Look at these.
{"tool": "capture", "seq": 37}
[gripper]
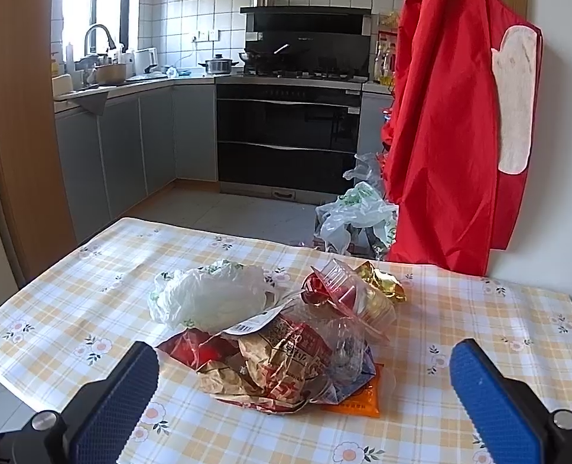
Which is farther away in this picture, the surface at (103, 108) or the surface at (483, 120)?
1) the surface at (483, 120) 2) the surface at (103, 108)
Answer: 2
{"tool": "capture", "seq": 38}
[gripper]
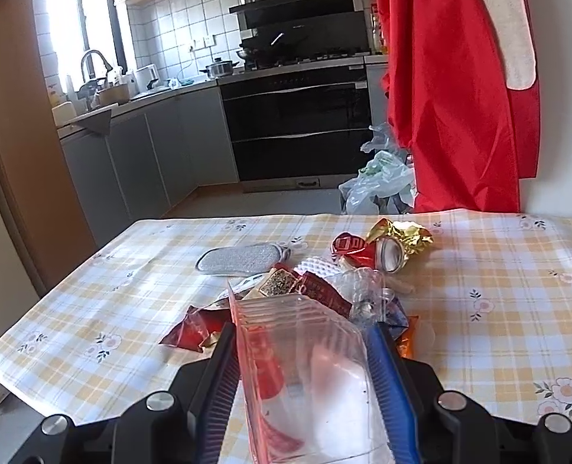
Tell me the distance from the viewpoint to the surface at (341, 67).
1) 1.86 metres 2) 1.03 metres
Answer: 1
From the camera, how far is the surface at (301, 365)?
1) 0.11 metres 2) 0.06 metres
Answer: 1
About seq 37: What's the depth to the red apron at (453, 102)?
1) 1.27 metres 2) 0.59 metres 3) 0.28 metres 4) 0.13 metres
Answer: 2
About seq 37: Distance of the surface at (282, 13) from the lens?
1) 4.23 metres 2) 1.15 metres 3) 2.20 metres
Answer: 3
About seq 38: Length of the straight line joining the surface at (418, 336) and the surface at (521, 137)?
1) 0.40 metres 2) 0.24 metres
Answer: 1
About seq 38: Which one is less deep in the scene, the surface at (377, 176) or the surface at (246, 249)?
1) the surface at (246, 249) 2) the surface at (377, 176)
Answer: 1
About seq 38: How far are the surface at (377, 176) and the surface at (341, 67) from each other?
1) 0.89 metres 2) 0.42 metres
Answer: 1
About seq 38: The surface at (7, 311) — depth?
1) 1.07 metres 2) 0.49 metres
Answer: 1
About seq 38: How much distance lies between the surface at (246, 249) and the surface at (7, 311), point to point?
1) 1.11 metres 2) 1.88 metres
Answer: 1
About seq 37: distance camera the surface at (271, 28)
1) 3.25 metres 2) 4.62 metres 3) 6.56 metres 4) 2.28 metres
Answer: 4
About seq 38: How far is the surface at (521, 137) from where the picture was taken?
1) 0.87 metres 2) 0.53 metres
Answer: 2
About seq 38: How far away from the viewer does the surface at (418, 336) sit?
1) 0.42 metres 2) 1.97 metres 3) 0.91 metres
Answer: 1
